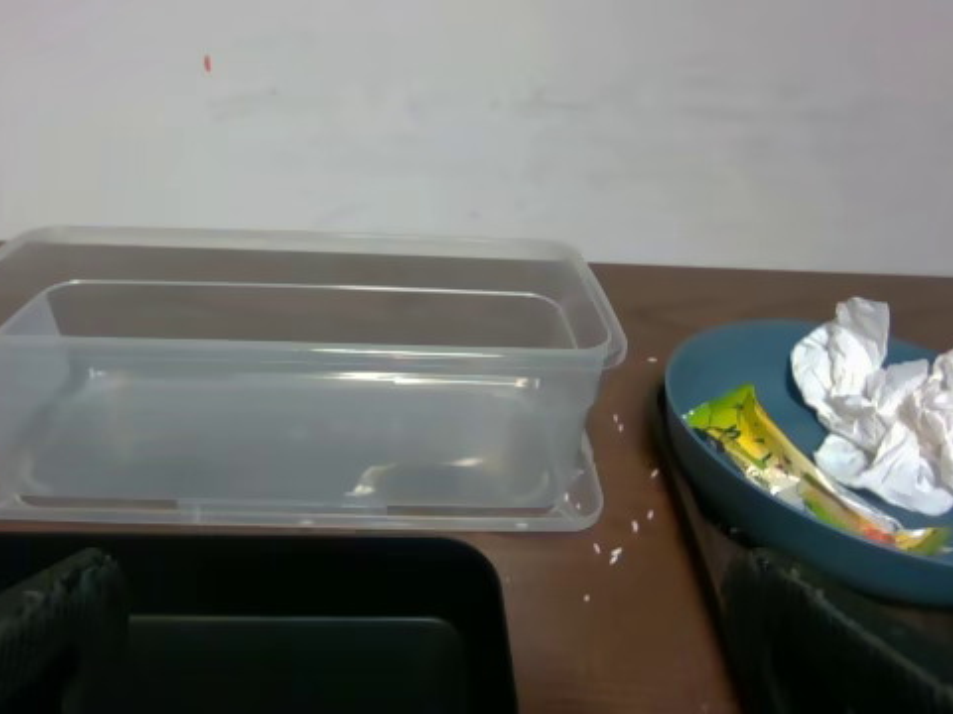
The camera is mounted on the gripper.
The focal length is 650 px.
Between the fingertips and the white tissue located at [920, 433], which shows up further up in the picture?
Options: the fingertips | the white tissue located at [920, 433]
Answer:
the white tissue located at [920, 433]
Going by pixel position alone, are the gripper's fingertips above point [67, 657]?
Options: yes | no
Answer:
yes
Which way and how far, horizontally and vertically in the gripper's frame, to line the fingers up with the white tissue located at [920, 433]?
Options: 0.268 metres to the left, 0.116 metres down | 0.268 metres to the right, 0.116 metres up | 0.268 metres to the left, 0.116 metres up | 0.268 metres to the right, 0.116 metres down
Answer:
0.268 metres to the right, 0.116 metres down
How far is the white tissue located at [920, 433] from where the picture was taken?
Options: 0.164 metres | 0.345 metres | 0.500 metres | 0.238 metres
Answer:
0.345 metres
